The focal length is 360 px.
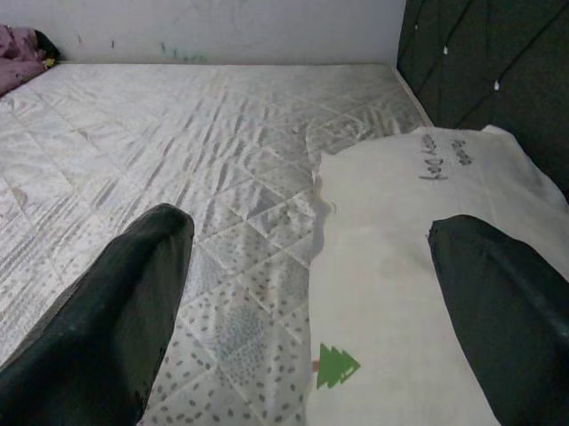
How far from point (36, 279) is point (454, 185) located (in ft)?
1.99

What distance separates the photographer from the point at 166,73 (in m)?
1.26

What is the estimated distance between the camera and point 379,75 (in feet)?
3.96

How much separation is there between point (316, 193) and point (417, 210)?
22.6 centimetres

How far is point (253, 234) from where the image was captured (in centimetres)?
62.8

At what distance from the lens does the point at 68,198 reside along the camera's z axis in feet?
2.32

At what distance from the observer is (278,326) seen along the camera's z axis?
1.608ft

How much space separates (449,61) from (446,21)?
10.4 cm

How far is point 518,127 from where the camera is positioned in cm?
57.8

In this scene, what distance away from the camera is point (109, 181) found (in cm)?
75.3

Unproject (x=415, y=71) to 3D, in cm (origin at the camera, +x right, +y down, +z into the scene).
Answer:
(38.3, -40.8, 106.2)

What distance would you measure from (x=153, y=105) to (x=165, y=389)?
847 millimetres

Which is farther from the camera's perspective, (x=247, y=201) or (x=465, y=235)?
(x=247, y=201)

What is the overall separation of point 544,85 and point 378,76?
0.73 metres

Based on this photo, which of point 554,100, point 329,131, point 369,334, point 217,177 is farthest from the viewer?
point 329,131

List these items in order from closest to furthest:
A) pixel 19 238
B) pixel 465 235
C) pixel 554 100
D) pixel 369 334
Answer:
pixel 465 235 < pixel 369 334 < pixel 554 100 < pixel 19 238

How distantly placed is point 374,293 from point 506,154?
30.7 cm

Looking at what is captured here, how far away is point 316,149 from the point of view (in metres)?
0.85

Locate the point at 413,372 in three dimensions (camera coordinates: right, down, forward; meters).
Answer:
(0.104, 0.130, 0.292)

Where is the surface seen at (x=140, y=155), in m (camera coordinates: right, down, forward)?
(-0.331, -0.126, 0.832)

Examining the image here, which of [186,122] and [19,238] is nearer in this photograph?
[19,238]

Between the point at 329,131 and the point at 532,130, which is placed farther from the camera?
the point at 329,131

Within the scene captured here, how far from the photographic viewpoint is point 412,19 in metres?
1.10
